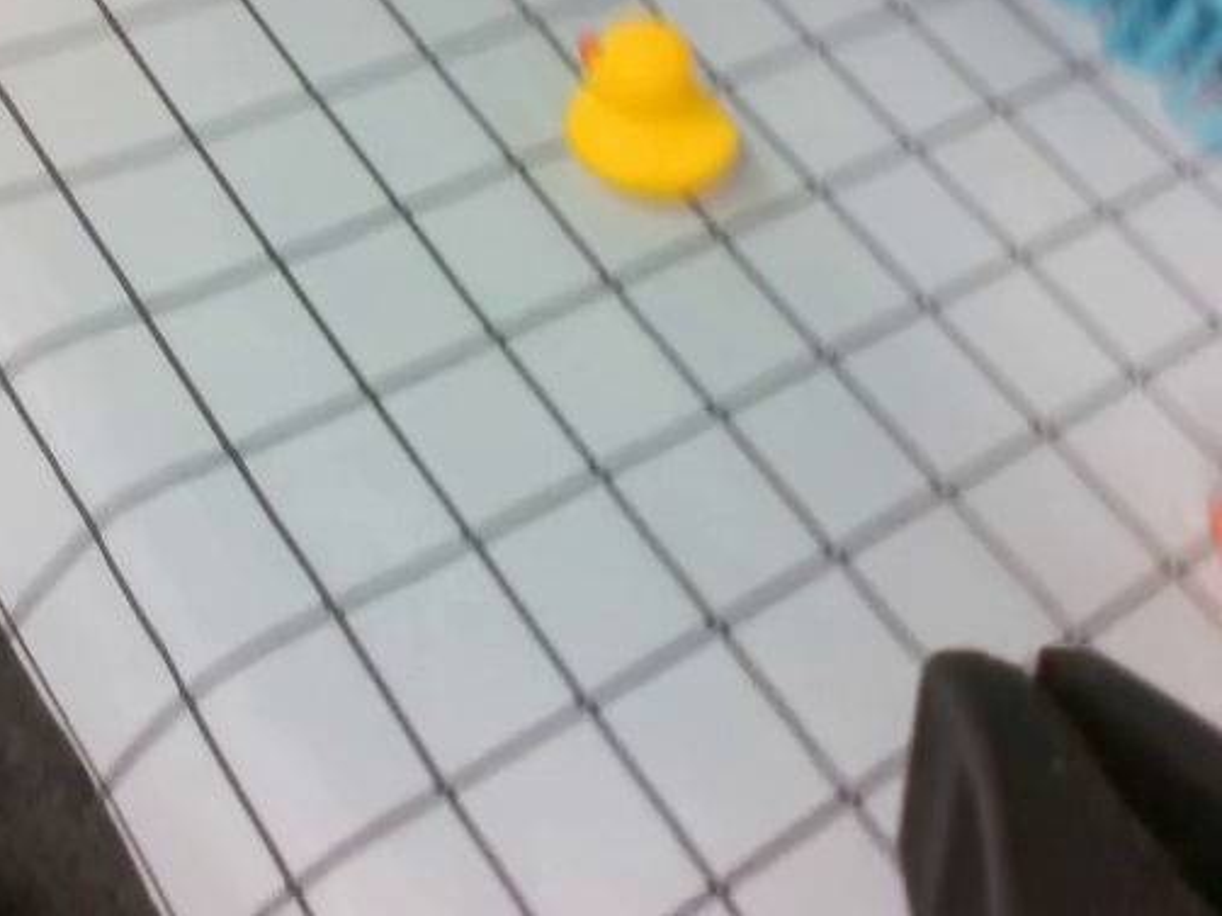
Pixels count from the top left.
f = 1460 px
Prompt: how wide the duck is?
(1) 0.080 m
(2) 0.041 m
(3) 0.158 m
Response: 2

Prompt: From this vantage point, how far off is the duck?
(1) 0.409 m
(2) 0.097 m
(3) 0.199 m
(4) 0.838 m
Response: 1

